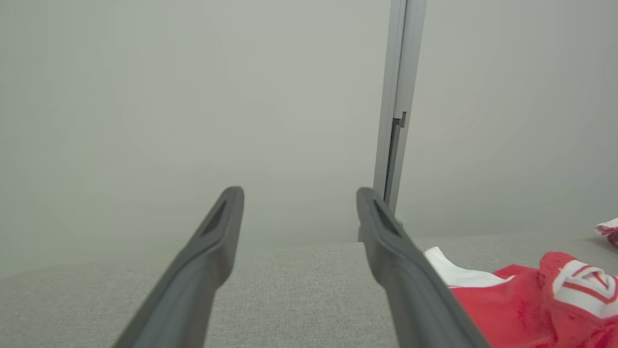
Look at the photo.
<question>please estimate depth for the surface at (42, 170)
Answer in a sentence.</question>
<answer>It's about 579 mm away.</answer>
<question>does the surface at (191, 57) sit closer to the lens than the surface at (341, 333) does
Write 1 for yes and 0 for no.</question>
<answer>0</answer>
<question>Which is farther from the spot the photo was taken from, the surface at (421, 262) or the surface at (547, 140)? Answer in a sentence.</question>
<answer>That would be the surface at (547, 140).</answer>
<question>Is the separation between the surface at (37, 318) and the camera under 200 mm? Write 1 for yes and 0 for no.</question>
<answer>0</answer>
<question>Tell me how far into the scene the surface at (30, 71) sits, measured from the camera. Tell me briefly.</question>
<answer>Roughly 516 mm.</answer>
<question>Could you work out the distance between the surface at (42, 170) and the surface at (30, 71)? Answer in a sentence.</question>
<answer>My estimate is 194 mm.</answer>
